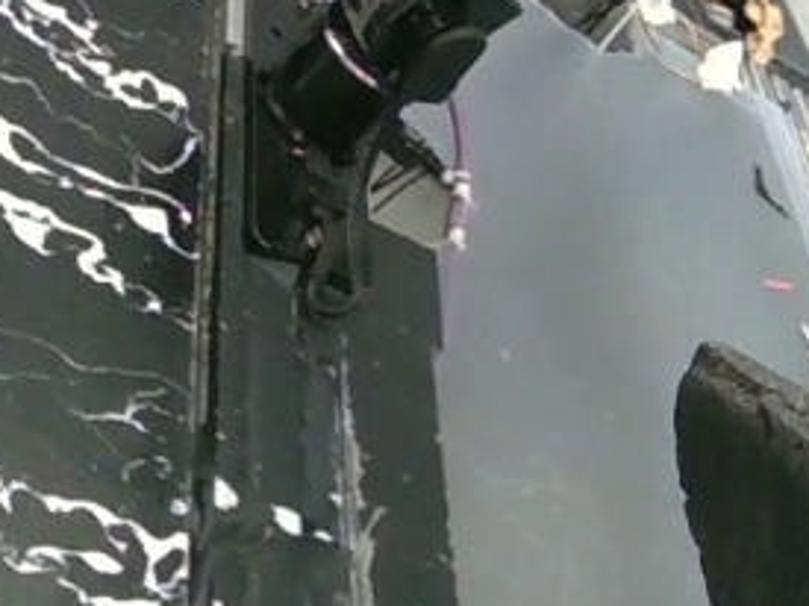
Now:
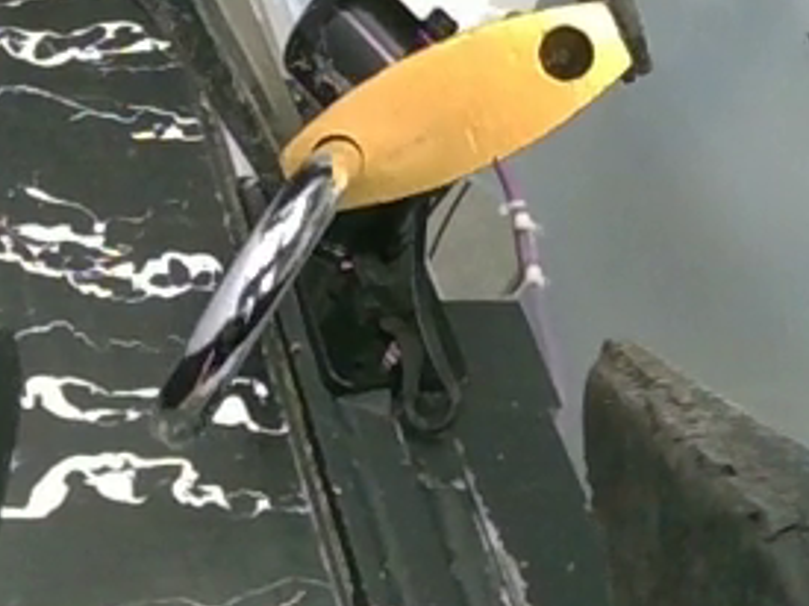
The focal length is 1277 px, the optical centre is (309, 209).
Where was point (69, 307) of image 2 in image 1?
[41, 73]
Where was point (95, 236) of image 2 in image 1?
[85, 30]
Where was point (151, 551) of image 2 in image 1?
[41, 297]
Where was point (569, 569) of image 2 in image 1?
[404, 478]
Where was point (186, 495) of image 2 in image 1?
[89, 268]
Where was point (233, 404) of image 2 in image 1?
[157, 215]
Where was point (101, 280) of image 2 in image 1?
[77, 66]
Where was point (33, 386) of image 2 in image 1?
out of view
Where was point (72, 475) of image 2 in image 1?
out of view
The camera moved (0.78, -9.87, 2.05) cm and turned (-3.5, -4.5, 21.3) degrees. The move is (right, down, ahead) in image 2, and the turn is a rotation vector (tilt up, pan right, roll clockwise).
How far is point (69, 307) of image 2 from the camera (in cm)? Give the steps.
Match in image 1: (41, 73)
Lens distortion: small
Corrected for the turn = (41, 73) rotated by (3.5, 4.5, -21.3) degrees = (96, 86)
Parallax in y = 86 − 307 = -221 px
Pixels from centre = 86 − 209 = -123 px
Depth = (focal length × move down − pixels from centre × move ahead) / parallax = (1277 × (-9.87) − (-123) × 2.05) / (-221) = (-12603.99 − (-252.15)) / (-221) = -12351.84 / (-221) = 55.9 cm
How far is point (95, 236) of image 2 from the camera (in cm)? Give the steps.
Match in image 1: (85, 30)
Lens distortion: small
Corrected for the turn = (85, 30) rotated by (3.5, 4.5, -21.3) degrees = (120, 29)
Parallax in y = 29 − 236 = -207 px
Pixels from centre = 29 − 209 = -180 px
Depth = (focal length × move down − pixels from centre × move ahead) / parallax = (1277 × (-9.87) − (-180) × 2.05) / (-207) = (-12603.99 − (-369)) / (-207) = -12234.99 / (-207) = 59.1 cm
